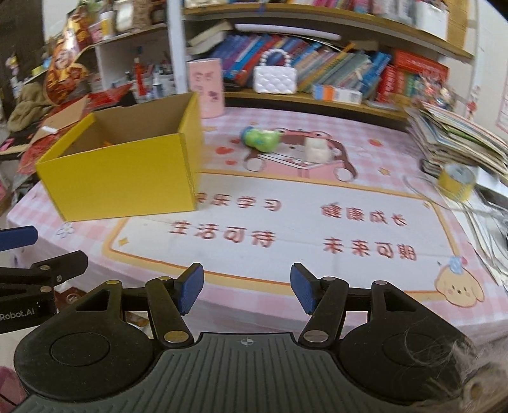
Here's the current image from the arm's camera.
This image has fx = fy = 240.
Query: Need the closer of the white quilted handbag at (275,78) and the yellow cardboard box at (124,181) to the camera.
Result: the yellow cardboard box
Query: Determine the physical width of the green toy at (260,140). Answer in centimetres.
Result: 4.2 cm or so.
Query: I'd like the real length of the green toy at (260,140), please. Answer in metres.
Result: Roughly 0.075 m.
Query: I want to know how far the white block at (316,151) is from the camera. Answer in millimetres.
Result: Looks like 399 mm.
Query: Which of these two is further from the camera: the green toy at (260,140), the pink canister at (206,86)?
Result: I think the pink canister.
